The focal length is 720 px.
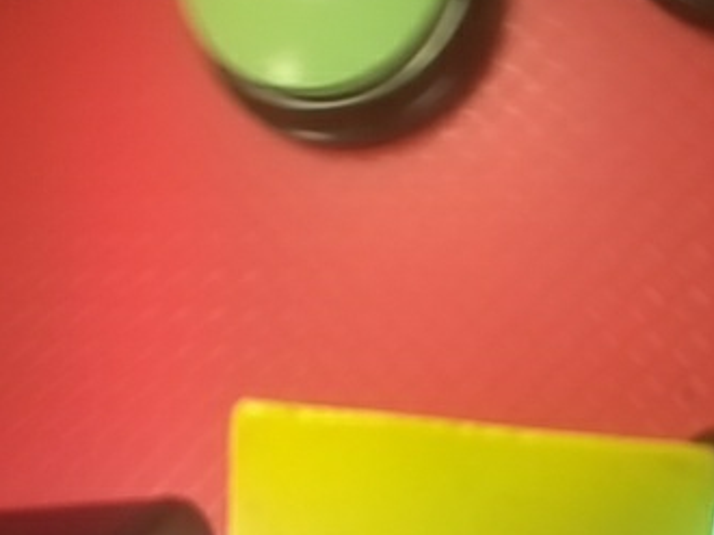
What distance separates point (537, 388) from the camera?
19.2 cm

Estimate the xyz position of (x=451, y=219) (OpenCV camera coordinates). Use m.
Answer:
(0.026, -0.014, 0.202)

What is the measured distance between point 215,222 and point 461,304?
0.079 metres

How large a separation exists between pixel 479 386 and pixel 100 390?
4.71 inches

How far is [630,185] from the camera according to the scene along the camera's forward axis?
0.187 meters

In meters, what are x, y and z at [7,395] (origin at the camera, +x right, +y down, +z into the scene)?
(-0.115, 0.042, 0.242)

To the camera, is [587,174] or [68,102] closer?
[587,174]

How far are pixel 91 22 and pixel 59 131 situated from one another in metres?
0.036

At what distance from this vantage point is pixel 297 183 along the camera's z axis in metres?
0.215

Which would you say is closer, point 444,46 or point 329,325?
point 444,46

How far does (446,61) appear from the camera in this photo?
0.184 metres

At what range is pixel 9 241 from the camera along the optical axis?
0.244m

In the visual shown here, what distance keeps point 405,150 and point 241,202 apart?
0.052 metres

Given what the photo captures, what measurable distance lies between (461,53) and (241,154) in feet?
0.237

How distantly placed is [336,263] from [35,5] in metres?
0.135

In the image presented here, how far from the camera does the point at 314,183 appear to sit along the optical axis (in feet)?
0.700

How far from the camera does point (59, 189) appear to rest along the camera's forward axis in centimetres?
23.9

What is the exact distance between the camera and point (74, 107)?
0.238 metres

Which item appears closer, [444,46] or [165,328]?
[444,46]

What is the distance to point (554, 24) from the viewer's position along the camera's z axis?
194 mm

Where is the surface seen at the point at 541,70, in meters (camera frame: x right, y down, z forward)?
(0.051, -0.055, 0.195)
